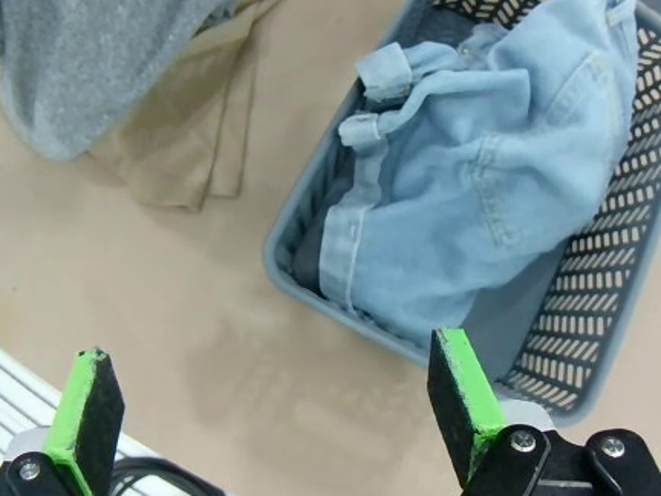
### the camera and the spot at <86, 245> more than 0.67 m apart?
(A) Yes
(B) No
B

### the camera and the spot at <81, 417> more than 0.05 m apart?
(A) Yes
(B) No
A

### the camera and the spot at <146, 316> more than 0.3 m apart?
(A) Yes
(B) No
A

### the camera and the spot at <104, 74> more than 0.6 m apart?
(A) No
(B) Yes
A

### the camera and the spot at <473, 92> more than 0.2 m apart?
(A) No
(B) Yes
B

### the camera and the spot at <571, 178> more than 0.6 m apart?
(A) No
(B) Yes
A

